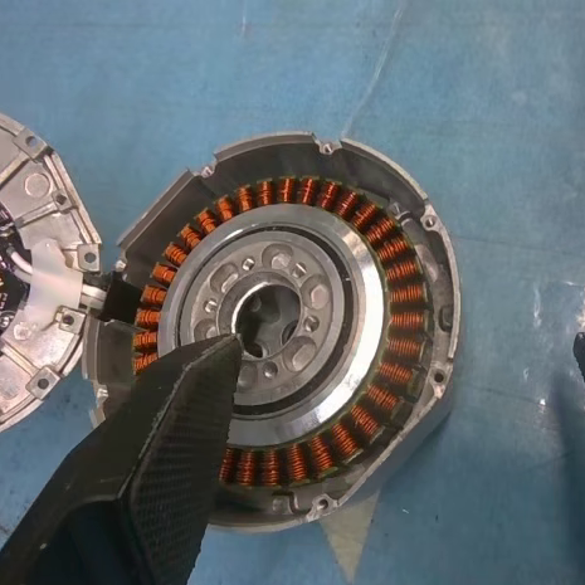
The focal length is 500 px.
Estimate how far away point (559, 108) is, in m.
0.14
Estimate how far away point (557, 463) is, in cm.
11.6
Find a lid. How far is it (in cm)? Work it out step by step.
Pixel: (20, 220)
Opposite edges: (26, 128), (26, 415)
Size in the image = 415 - 128 = 287 px
True size ≈ 7.5 cm
Depth = focal length · true size / size in the image = 500 · 7.5 / 287 = 13.1 cm
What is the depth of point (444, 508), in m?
0.12
